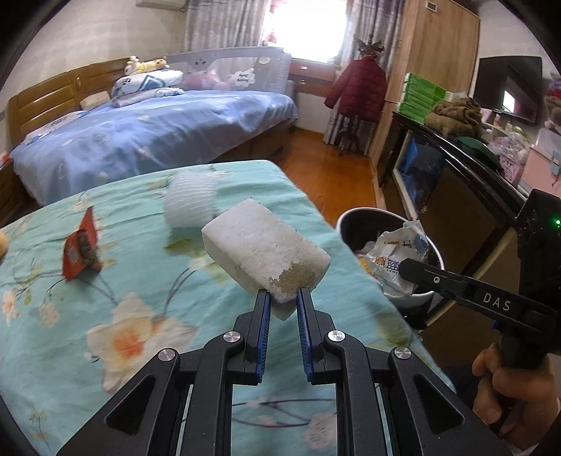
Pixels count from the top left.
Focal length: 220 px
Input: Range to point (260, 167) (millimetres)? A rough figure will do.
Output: 405 mm
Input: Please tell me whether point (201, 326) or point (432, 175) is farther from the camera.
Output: Point (432, 175)
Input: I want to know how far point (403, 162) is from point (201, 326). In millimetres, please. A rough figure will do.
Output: 1267 mm
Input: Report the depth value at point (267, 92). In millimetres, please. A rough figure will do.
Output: 1526 mm
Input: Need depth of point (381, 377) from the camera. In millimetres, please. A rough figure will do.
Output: 62 mm
